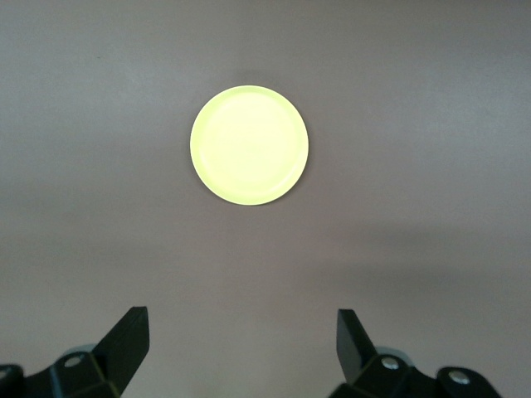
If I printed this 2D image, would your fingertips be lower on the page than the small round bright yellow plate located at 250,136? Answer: yes
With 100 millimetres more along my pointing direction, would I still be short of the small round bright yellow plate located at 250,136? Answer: yes
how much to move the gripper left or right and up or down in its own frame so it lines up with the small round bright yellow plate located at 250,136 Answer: left 14 millimetres and up 120 millimetres
